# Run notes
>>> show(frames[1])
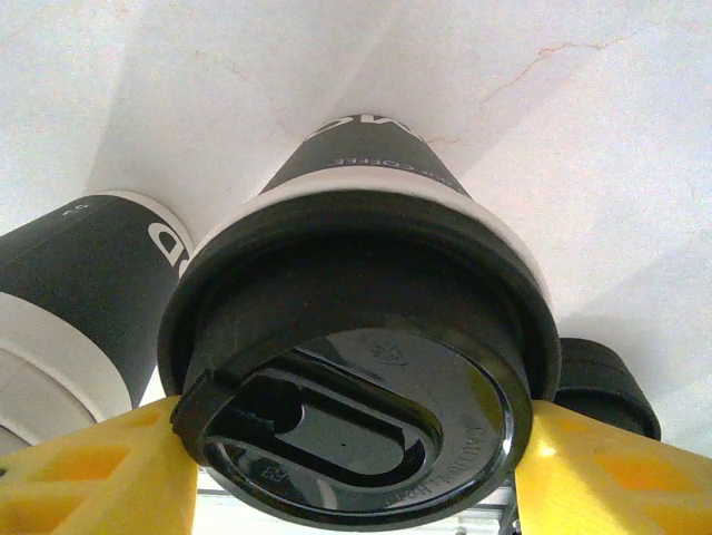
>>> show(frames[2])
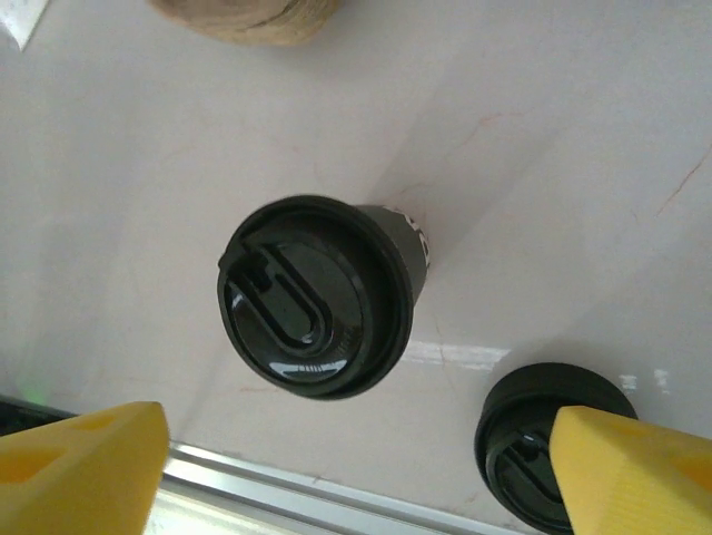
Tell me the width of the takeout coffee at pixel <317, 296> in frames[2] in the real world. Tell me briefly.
I'd put it at 79 millimeters.
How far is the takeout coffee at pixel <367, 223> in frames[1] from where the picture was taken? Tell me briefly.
I'd say 77 millimeters.
